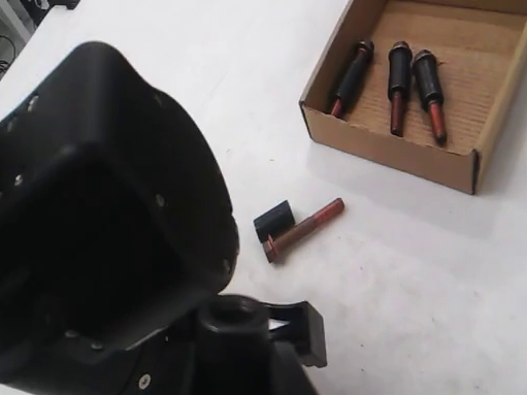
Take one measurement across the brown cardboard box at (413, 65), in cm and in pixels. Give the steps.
Real size ~ 14.2 cm
Edges: (330, 37), (511, 98)
Size in pixels = sqrt((511 - 330)**2 + (98 - 37)**2) = 191 px
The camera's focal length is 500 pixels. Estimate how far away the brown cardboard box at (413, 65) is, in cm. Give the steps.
Depth = focal length * real size / size in pixels = 500 * 14.2 / 191 = 37.2 cm
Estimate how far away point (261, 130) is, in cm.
44.0
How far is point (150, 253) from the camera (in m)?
0.139
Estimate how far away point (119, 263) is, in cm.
14.2
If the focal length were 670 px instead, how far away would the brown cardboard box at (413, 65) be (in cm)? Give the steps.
Depth = focal length * real size / size in pixels = 670 * 14.2 / 191 = 49.8 cm
